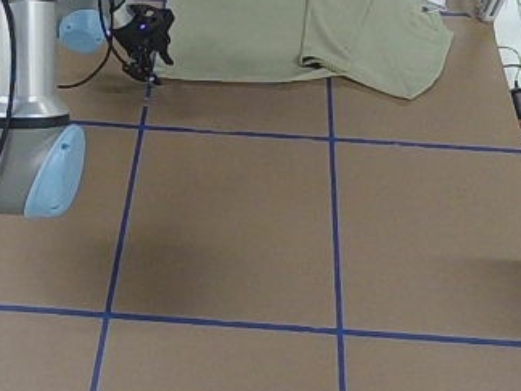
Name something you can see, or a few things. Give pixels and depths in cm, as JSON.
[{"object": "olive green long-sleeve shirt", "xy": [370, 12], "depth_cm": 145.3}]
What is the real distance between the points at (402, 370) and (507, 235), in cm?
34.2
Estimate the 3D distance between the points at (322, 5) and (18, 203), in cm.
98.4
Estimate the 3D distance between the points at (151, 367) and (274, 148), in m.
0.49
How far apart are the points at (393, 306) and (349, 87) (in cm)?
49.8
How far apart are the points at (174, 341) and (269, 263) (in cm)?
21.9
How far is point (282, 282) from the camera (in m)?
1.06
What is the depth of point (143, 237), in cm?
110.9
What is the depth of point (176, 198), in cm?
115.3
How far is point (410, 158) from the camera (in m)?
1.21
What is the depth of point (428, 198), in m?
1.16
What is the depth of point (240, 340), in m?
1.00
